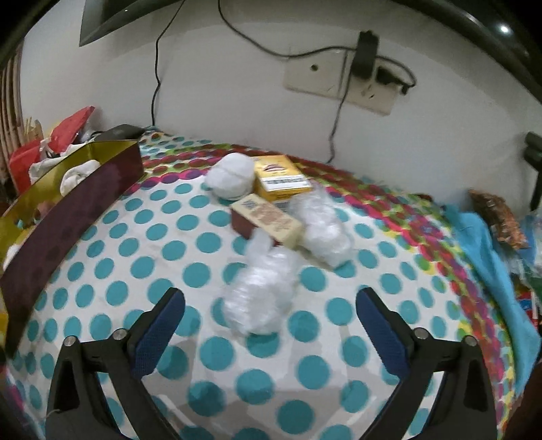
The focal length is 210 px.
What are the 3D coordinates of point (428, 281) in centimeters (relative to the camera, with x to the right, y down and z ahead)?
(16.8, 5.5, 17.2)

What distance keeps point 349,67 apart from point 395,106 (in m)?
0.09

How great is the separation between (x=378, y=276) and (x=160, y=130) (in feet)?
1.66

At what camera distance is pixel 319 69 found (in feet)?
0.78

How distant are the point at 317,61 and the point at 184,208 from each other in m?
0.28

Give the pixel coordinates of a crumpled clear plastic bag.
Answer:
(260, 281)

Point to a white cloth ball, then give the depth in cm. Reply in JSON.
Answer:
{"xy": [230, 176], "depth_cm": 21.0}

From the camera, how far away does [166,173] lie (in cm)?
27.4

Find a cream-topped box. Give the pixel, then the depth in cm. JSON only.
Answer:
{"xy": [267, 216], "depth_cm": 17.7}

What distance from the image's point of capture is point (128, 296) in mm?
135

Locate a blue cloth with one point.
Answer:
[480, 257]

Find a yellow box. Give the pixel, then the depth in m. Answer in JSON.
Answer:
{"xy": [281, 178], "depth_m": 0.225}

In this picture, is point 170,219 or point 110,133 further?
point 110,133

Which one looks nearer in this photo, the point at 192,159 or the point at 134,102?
the point at 192,159

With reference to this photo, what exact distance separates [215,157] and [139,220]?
171mm

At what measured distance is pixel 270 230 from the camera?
166 mm

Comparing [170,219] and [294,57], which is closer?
[170,219]

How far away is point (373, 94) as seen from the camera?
234 mm

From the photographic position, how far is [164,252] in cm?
17.3

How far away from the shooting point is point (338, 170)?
0.33 meters

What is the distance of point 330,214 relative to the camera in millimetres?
179

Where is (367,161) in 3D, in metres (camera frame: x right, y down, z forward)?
(0.164, -0.116, 0.312)

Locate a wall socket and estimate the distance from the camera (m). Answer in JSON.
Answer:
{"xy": [339, 81], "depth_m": 0.241}
